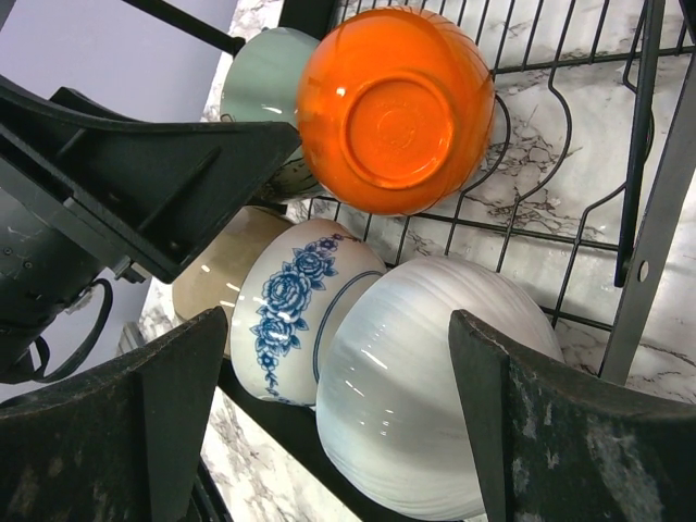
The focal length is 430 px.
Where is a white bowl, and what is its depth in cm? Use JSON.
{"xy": [389, 418], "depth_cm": 14.7}
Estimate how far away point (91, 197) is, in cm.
16.0
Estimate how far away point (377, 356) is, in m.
0.155
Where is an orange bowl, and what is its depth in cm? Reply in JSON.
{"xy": [395, 95], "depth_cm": 19.7}
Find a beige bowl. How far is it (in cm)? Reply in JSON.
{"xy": [211, 282], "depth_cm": 26.2}
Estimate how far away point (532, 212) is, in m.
0.246
